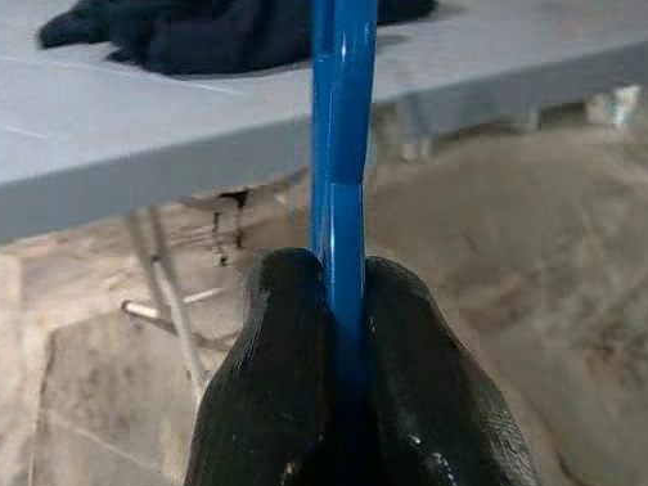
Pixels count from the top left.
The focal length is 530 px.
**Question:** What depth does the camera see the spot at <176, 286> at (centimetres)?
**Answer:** 84.1 cm from the camera.

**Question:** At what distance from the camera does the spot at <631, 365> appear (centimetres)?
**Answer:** 105.3 cm or so.

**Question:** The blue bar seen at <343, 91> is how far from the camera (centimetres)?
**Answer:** Looks like 7.7 cm.

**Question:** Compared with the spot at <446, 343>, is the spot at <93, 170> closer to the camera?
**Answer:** nope

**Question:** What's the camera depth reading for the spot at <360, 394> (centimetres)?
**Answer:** Roughly 7.1 cm from the viewpoint.

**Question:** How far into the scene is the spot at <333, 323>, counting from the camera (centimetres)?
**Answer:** About 7.4 cm.

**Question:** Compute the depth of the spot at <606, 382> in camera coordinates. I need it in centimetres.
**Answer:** The depth is 102.5 cm.

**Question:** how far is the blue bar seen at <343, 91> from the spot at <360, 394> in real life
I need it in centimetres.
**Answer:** Roughly 4.3 cm in a straight line.

